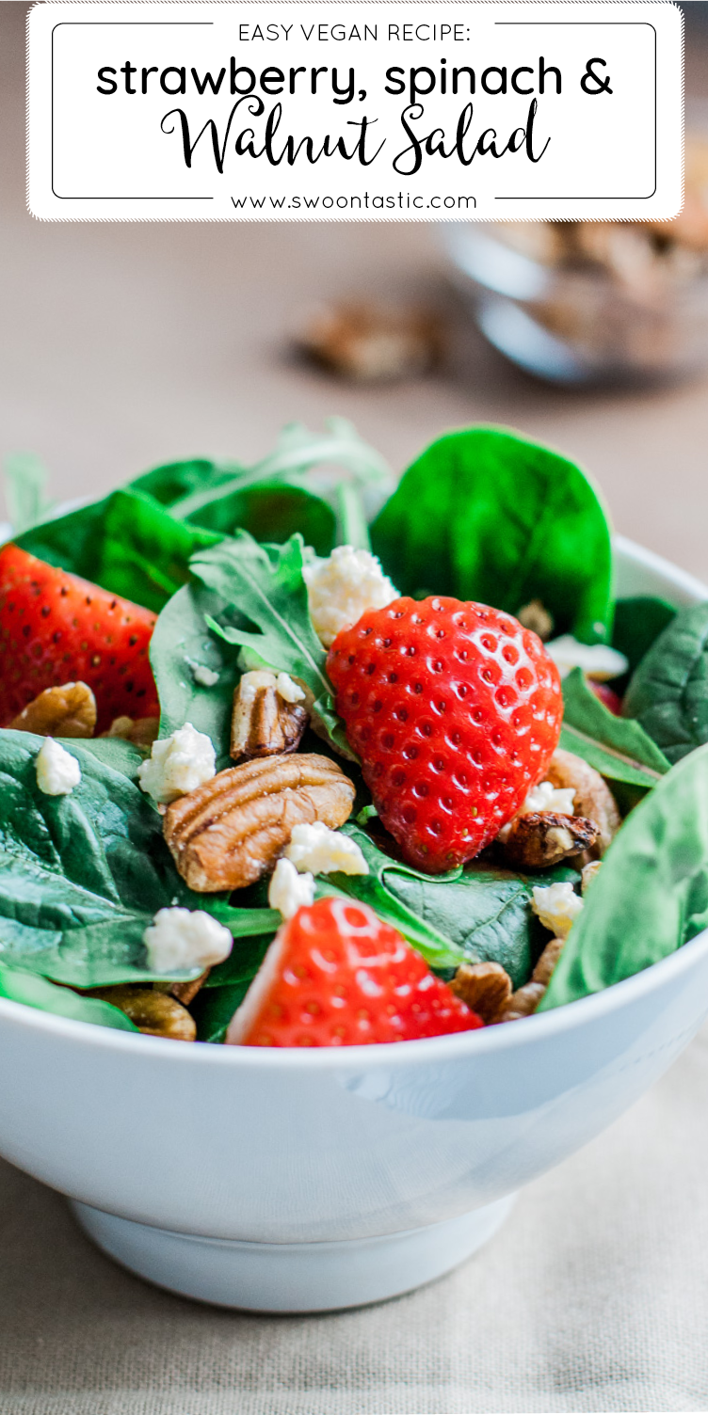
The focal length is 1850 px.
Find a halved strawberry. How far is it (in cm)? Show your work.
Position in the image: (343, 987)
Edges: (252, 984), (479, 1018)
Apparent size = √((479 − 252)² + (1018 − 984)²) = 230 px
Real size ≈ 2.9 cm
Distance from the camera = focal length × real size ÷ apparent size = 1850 × 2.9 ÷ 230 = 23.3 cm
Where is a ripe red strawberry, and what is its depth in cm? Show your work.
Position in the image: (446, 721)
Edges: (429, 598), (469, 859)
Apparent size = √((469 − 429)² + (859 − 598)²) = 264 px
Real size ≈ 3.9 cm
Distance from the camera = focal length × real size ÷ apparent size = 1850 × 3.9 ÷ 264 = 27.3 cm
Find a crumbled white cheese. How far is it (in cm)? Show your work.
Position in the image: (345, 590)
Edges: (313, 626), (376, 558)
Apparent size = √((376 − 313)² + (626 − 558)²) = 93 px
Real size ≈ 1.5 cm
Distance from the camera = focal length × real size ÷ apparent size = 1850 × 1.5 ÷ 93 = 29.8 cm
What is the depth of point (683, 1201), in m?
0.300
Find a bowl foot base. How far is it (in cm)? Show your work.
Position in the image: (292, 1263)
Edges: (109, 1254), (500, 1224)
Apparent size = √((500 − 109)² + (1254 − 1224)²) = 392 px
Real size ≈ 5.9 cm
Distance from the camera = focal length × real size ÷ apparent size = 1850 × 5.9 ÷ 392 = 27.8 cm
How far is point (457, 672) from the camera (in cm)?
27.3
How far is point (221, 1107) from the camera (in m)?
0.230
